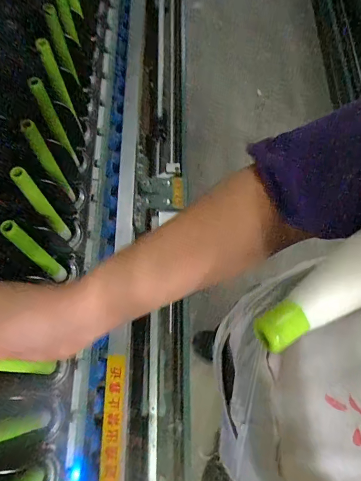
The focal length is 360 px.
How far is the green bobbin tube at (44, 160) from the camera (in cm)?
52.8
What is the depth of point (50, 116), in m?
0.54
